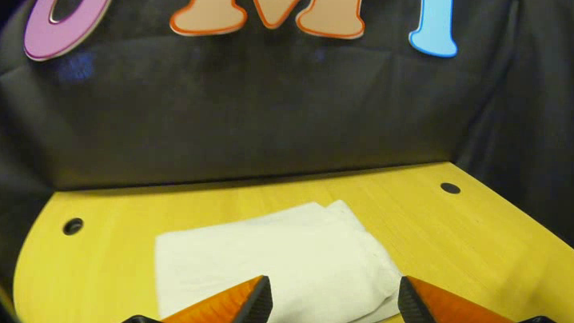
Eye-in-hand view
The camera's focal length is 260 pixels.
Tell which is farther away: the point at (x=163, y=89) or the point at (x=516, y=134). point at (x=516, y=134)
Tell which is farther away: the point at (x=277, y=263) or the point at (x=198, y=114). point at (x=198, y=114)
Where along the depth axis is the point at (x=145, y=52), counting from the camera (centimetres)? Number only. 29.2
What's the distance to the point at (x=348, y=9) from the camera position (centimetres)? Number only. 32.9
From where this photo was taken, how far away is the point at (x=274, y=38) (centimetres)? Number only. 33.5
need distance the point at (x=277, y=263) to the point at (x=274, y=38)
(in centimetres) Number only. 35.7
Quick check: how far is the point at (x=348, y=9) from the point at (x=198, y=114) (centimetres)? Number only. 29.6
